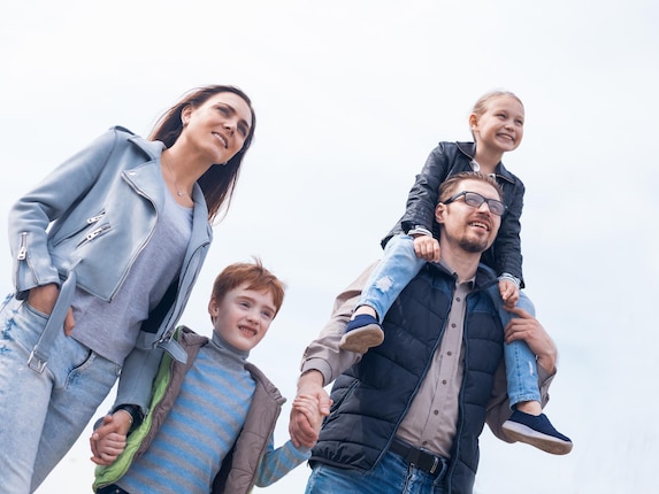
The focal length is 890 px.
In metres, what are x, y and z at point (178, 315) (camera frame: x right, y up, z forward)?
(-0.77, -0.35, 4.54)

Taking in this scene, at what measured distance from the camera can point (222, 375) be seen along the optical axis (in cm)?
493

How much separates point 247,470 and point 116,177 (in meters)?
1.68

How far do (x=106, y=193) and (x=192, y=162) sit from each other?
0.63 metres

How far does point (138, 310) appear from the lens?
14.6ft

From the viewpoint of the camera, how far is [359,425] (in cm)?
487

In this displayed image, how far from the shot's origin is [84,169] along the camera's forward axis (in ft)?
14.4

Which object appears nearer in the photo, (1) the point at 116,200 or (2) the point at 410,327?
(1) the point at 116,200

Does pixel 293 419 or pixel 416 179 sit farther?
pixel 416 179

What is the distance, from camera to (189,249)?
458 centimetres

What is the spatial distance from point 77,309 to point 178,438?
3.10 ft

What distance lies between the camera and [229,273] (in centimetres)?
529

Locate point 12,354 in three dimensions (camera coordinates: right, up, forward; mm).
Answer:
(-1393, -472, 3915)

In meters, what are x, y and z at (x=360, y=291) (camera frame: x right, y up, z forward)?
(0.19, -0.27, 5.38)

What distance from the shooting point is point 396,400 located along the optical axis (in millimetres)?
4902

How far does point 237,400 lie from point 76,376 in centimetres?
101

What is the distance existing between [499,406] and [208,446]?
1.84m

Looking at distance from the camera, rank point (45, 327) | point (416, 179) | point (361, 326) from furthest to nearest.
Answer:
point (416, 179), point (361, 326), point (45, 327)

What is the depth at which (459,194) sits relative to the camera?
560 centimetres

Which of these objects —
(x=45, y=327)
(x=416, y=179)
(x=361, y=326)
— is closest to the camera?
(x=45, y=327)

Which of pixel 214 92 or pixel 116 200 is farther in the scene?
pixel 214 92

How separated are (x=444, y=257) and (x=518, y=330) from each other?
0.63 m

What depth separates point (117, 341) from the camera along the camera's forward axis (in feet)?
14.2
